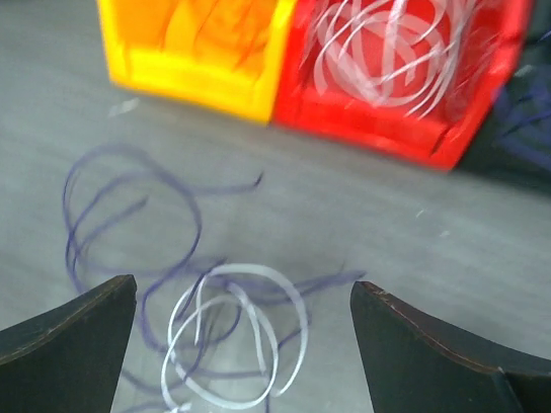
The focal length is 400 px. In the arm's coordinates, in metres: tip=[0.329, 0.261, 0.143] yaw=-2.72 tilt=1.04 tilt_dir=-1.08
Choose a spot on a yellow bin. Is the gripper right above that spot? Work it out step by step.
Yellow bin: at (208, 53)
Where the gripper would land: (264, 298)
Offset right in the image ≈ -0.044 m
Offset up in the image ≈ 0.186 m
Image right, in the arm's axes = (cos(yaw), sin(yaw)) = (cos(-2.72), sin(-2.72)) = (-0.912, -0.409)
Image up, in the arm's axes = (-sin(yaw), cos(yaw)) = (0.409, -0.912)
Move = offset right × image right + offset up × image up = -0.044 × (-0.912, -0.409) + 0.186 × (0.409, -0.912) = (0.116, -0.152) m
New position = tip + move = (0.329, 0.261) + (0.116, -0.152) = (0.445, 0.109) m
Distance to move = √(0.116² + (-0.152)²) = 0.191 m
Lined up (within 0.02 m)? 0.191 ≥ 0.02, so no
